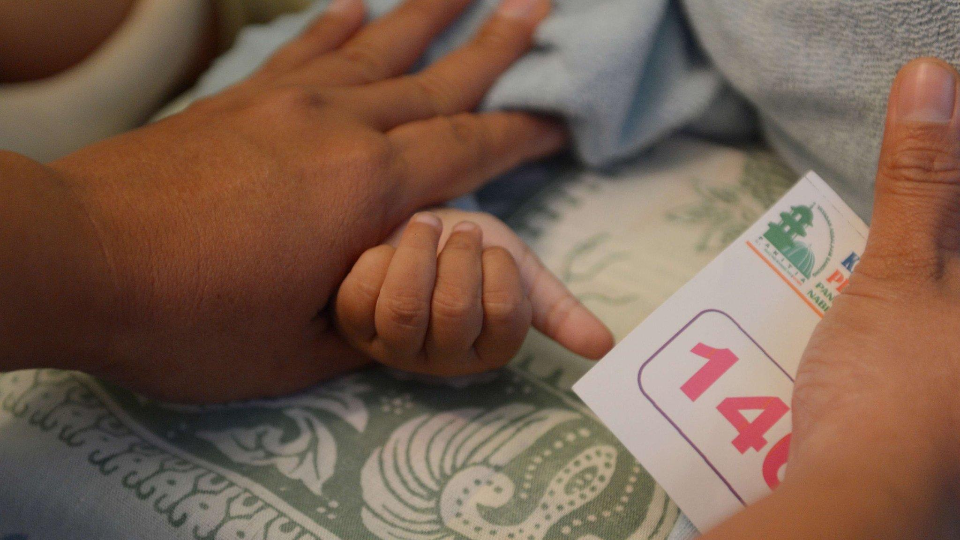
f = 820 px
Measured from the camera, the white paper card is 195 mm away.
